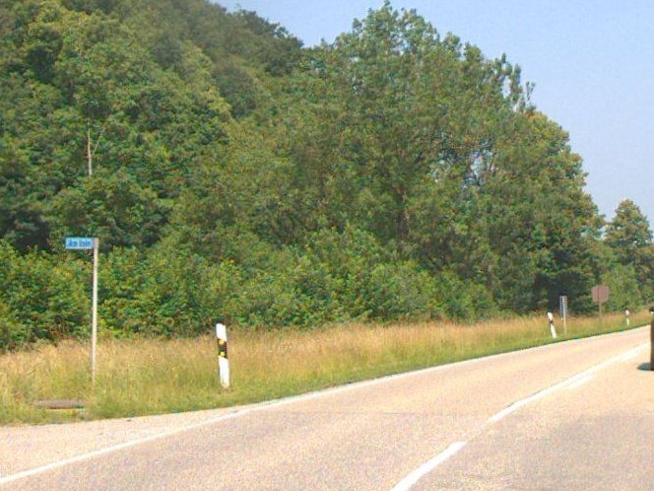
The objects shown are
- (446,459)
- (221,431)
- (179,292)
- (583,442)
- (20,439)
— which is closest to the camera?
(446,459)

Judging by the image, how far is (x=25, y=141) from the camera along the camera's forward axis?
246 ft

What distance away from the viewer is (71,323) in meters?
55.0

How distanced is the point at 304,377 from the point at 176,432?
10.1m

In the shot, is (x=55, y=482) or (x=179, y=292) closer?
(x=55, y=482)

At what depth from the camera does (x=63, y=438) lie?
19.4m

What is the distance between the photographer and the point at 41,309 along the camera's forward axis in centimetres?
5434

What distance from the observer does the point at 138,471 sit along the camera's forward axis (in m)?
14.6

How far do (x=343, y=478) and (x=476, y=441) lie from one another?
3.45m

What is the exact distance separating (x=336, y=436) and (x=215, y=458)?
2623mm

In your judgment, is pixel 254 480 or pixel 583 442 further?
pixel 583 442

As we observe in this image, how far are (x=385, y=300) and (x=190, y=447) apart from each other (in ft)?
191

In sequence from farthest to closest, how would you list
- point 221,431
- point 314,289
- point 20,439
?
point 314,289 → point 20,439 → point 221,431

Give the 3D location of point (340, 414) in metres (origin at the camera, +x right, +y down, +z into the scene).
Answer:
(0.18, 2.16, 21.30)

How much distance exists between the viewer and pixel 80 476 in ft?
46.2

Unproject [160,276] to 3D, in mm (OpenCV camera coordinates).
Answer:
(-6179, 1115, 60114)

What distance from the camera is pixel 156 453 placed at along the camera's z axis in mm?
16276

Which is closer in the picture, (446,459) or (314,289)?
(446,459)

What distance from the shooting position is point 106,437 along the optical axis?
18735 millimetres

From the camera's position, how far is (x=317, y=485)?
13.6 metres

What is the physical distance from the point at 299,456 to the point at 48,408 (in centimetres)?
795

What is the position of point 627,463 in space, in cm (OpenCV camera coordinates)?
(283, 196, 1476)

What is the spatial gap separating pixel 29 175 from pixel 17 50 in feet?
21.8
